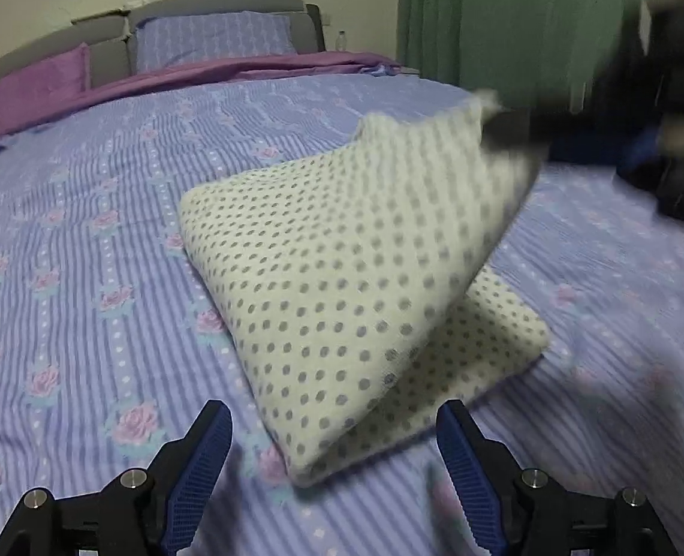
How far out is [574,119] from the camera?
78mm

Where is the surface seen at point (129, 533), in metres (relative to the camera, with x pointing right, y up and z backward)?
(-0.042, -0.049, -0.050)

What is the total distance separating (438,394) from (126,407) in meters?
0.13

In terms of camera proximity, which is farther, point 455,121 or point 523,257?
point 523,257

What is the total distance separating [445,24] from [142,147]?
1.80 m

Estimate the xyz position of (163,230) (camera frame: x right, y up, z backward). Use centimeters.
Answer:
(-12.0, 3.4, -22.8)

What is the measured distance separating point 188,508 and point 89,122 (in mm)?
725

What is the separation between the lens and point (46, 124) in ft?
2.10

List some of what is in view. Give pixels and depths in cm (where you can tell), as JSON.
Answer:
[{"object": "bedspread", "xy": [38, 294], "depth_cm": 17.5}, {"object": "grey headboard", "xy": [220, 2]}]

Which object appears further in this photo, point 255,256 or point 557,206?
point 557,206

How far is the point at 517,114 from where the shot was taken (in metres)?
0.09

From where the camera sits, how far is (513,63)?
51.28 inches

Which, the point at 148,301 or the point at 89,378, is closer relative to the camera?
the point at 89,378

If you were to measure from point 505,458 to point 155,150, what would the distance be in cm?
38.9

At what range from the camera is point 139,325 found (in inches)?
6.38

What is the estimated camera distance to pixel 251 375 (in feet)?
0.44

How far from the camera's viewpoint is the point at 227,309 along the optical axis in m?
0.15

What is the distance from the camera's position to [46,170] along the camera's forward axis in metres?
0.34
